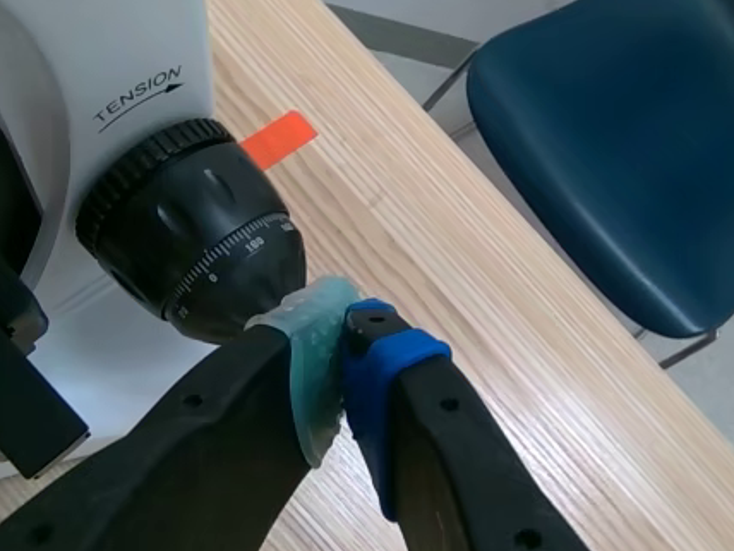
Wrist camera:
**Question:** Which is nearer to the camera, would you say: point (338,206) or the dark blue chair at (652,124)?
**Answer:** Of point (338,206) and the dark blue chair at (652,124), nearest the camera position is point (338,206).

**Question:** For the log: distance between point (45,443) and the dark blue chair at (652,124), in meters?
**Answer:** Between point (45,443) and the dark blue chair at (652,124), the distance is 0.853 meters.

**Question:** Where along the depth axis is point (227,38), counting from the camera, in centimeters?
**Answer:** Along the camera's viewing axis, point (227,38) is 38.1 centimeters out.

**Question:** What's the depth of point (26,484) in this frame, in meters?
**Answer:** In this image, the depth of point (26,484) is roughly 0.281 meters.

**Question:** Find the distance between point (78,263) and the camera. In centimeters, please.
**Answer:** From the lens, point (78,263) is about 21.5 centimeters away.

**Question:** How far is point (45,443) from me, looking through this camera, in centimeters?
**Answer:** Point (45,443) has a depth from the camera of 12.7 centimeters.

